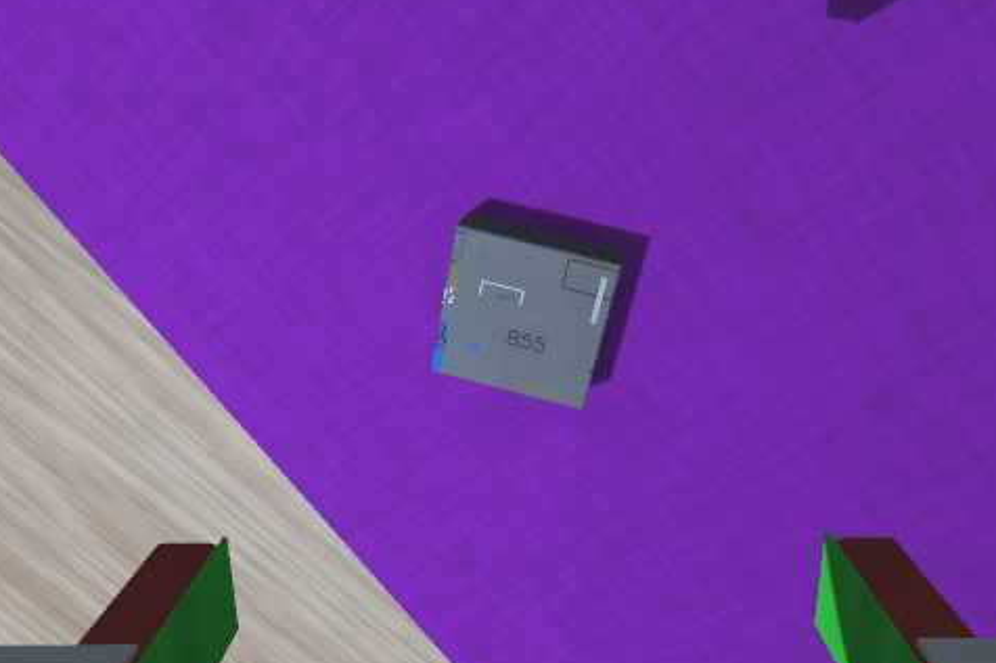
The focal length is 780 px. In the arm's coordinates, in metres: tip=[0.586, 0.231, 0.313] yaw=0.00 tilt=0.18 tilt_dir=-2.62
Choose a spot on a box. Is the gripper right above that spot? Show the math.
Box: at (526, 308)
Spot straight below the gripper: (609, 224)
Error right in the image ≈ -0.033 m
Error up in the image ≈ -0.032 m
Image right, in the arm's axes = (cos(yaw), sin(yaw)) = (cos(0.00), sin(0.00)) = (1.000, 0.000)
Image up, in the arm's axes = (-sin(yaw), cos(yaw)) = (0.000, 1.000)
Move = error right · image right + error up · image up = -0.033 · (1.000, 0.000) + (-0.032) · (0.000, 1.000) = (-0.033, -0.032) m
Goal = tip + move = (0.586, 0.231) + (-0.033, -0.032) = (0.553, 0.199) m
Length of the move = √((-0.033)² + (-0.032)²) = 0.046 m
Lined up (within 0.02 m)? 0.046 ≥ 0.02, so no
